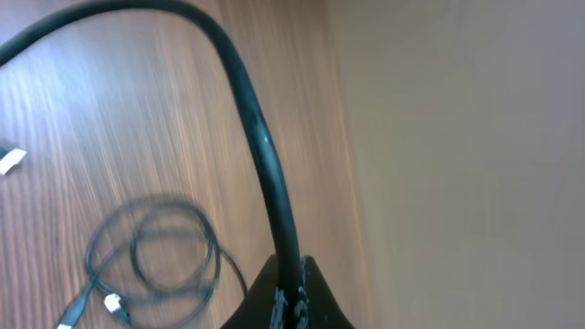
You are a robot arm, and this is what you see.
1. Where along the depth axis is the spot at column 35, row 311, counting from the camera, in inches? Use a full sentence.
The spot at column 35, row 311 sits 11.1 inches from the camera.
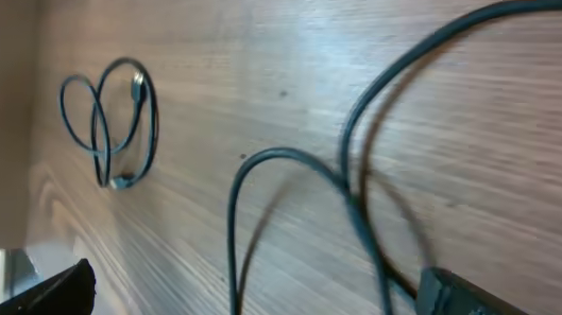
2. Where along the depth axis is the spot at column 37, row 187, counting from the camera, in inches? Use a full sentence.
The spot at column 37, row 187 sits 25.9 inches from the camera.
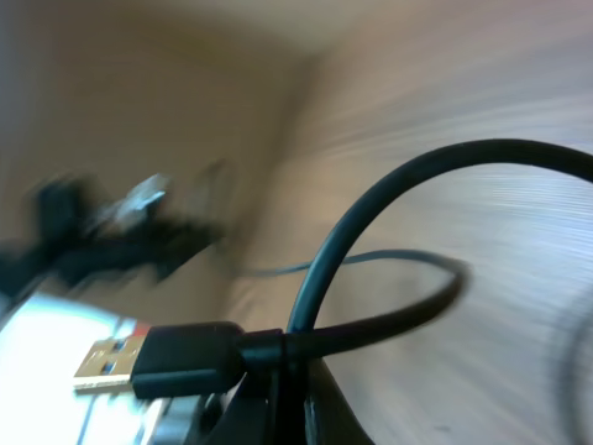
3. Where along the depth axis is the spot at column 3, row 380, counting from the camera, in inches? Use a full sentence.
The spot at column 3, row 380 sits 42.8 inches from the camera.
